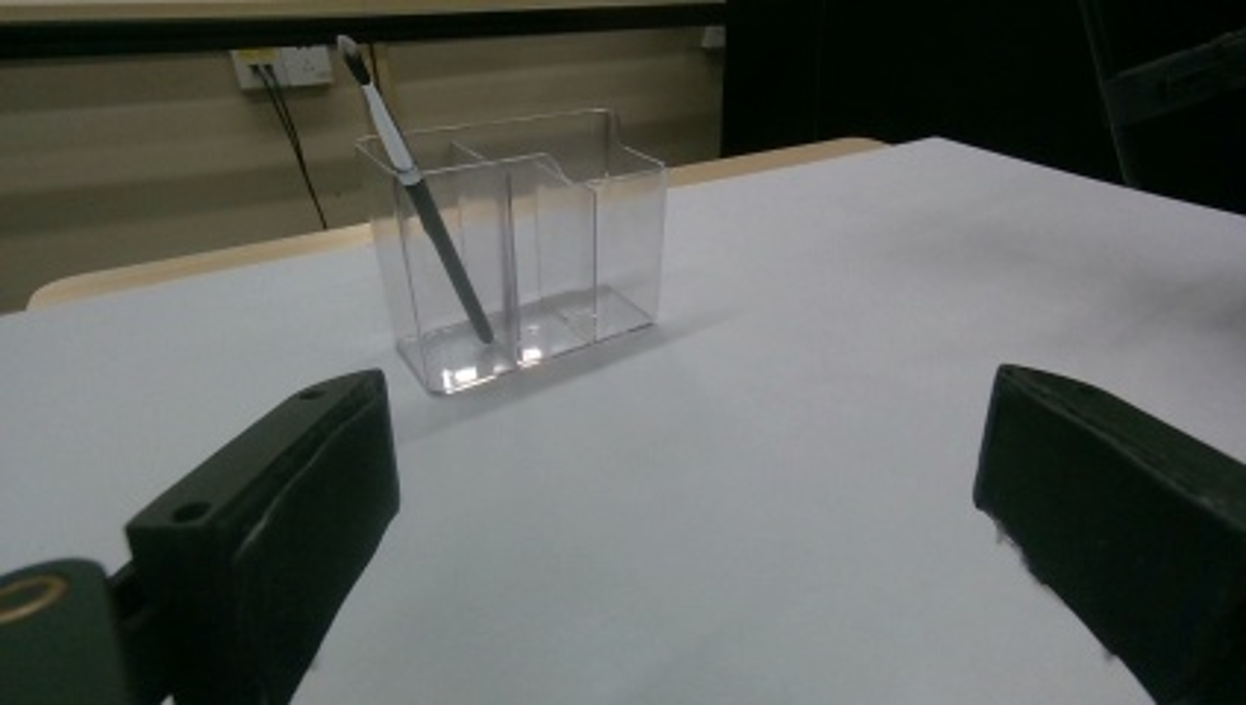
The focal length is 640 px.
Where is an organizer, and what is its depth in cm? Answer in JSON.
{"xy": [548, 195], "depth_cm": 26.6}
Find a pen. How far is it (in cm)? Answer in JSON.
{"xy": [392, 139], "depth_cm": 22.3}
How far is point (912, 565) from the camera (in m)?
0.214
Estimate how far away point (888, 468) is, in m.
0.255
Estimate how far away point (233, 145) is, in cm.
125.0
